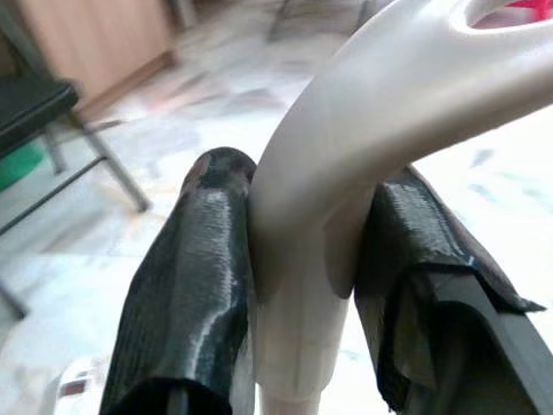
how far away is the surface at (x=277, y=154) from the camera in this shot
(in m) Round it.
0.07 metres or so.
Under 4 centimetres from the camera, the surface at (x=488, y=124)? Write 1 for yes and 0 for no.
0
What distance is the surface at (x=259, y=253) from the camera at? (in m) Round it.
The surface at (x=259, y=253) sits about 0.07 metres away.
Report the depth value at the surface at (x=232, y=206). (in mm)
72 millimetres.
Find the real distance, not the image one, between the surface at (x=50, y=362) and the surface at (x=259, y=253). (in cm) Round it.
Just about 100 centimetres.
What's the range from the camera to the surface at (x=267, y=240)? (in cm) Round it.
Somewhere near 7 centimetres.
